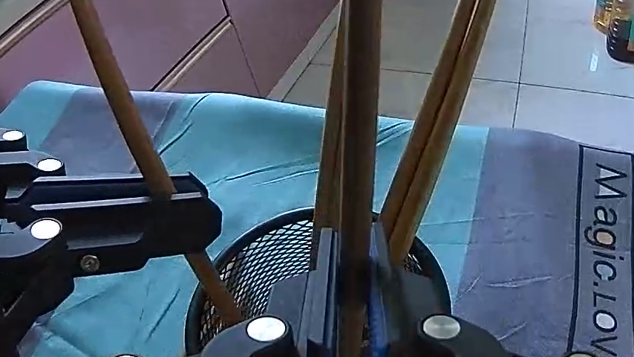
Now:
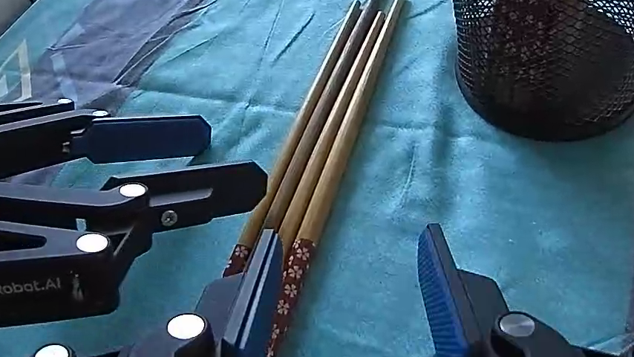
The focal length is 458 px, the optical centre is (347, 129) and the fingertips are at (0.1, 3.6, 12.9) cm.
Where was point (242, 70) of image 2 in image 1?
[122, 337]
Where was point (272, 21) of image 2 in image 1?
[146, 289]
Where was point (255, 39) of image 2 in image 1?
[134, 303]
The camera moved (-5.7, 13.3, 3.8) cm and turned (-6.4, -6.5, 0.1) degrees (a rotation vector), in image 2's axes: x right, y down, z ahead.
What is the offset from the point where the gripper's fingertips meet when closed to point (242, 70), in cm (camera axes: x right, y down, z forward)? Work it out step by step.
Match in image 1: (122, 337)
Lens distortion: too large to triangulate
Depth by eye: about 22.7 cm
Right of the camera = (x - centre x) * depth / focal length = (242 - 347) * 22.7 / 458 = -5.2 cm
Down from the camera = (y - centre y) * depth / focal length = (70 - 129) * 22.7 / 458 = -2.9 cm
From the fingertips = (right, down, depth) - fingertips = (-5.2, -2.9, 22.7) - (0.1, 3.6, 12.9) = (-5.3, -6.5, 9.8) cm
If I closed now, would that point be between the fingertips? no
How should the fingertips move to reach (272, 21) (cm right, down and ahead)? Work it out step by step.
Match in image 1: (146, 289)
Lens distortion: too large to triangulate
Depth by eye: about 24.9 cm
Right of the camera: about -4.2 cm
Down from the camera: about -6.0 cm
From the fingertips = (right, down, depth) - fingertips = (-4.2, -6.0, 24.9) - (0.1, 3.6, 12.9) = (-4.3, -9.6, 12.0) cm
If I closed now, would that point be between the fingertips? no
